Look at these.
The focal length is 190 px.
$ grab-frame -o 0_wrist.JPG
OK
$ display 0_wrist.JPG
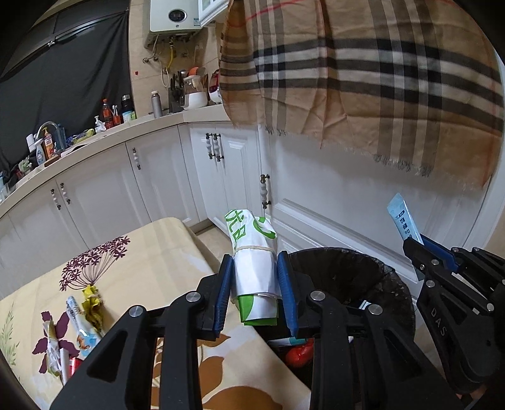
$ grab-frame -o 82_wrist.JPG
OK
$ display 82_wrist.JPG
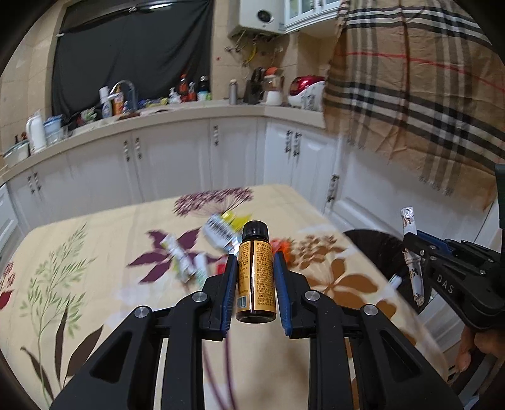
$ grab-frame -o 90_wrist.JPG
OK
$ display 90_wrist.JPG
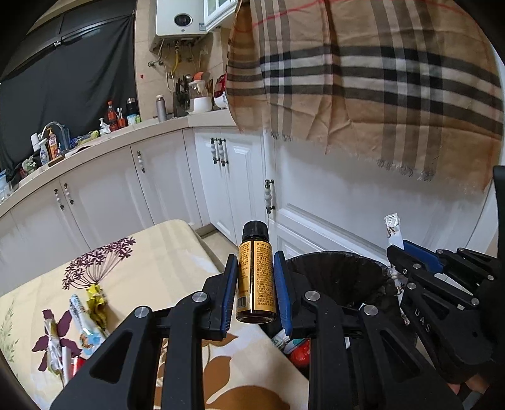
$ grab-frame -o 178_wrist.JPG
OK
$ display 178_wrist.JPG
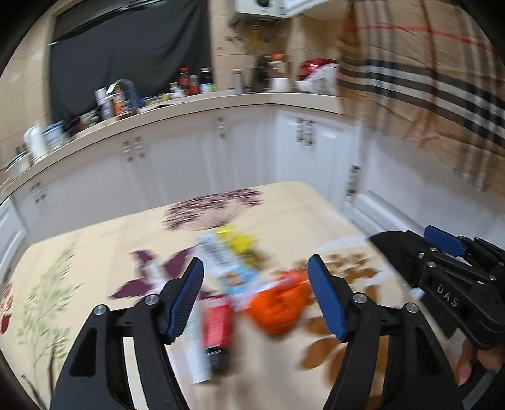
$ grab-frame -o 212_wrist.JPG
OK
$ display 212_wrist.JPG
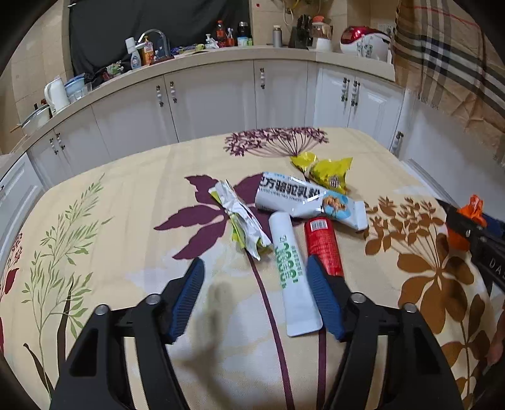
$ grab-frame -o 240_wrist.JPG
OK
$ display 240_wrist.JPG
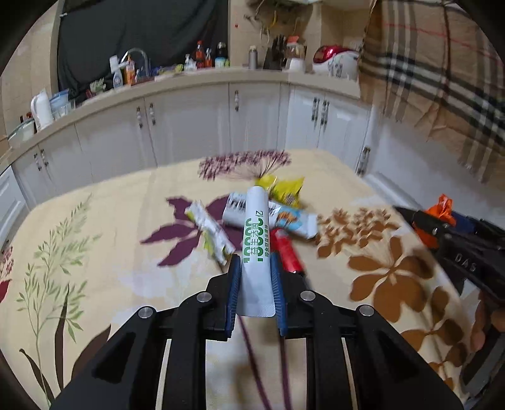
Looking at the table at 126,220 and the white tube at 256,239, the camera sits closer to the white tube.
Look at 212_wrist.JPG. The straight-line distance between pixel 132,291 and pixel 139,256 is 3.3 centimeters.
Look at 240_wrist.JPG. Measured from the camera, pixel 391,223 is 21.8 centimeters away.
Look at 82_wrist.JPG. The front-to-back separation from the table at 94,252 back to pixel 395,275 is 14.7 centimeters.
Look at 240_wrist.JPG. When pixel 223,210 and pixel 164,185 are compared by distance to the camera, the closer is pixel 223,210.
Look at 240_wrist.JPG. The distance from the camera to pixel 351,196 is 26.1 centimeters.
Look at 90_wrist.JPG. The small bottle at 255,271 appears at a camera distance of 10.9 centimeters.
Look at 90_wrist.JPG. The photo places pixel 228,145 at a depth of 72.1 centimeters.
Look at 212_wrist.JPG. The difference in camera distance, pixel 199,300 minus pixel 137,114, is -63.3 centimeters.
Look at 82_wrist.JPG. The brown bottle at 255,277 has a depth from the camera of 10.7 centimeters.
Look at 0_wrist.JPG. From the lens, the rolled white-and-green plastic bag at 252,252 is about 11.6 centimeters away.
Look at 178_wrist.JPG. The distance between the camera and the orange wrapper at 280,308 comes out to 13.8 centimeters.
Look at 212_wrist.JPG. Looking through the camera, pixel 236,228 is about 14.6 centimeters away.
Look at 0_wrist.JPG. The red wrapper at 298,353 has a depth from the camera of 25.5 centimeters.
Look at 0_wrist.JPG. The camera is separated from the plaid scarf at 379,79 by 19.3 centimeters.
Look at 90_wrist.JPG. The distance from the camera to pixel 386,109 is 21.8 centimeters.
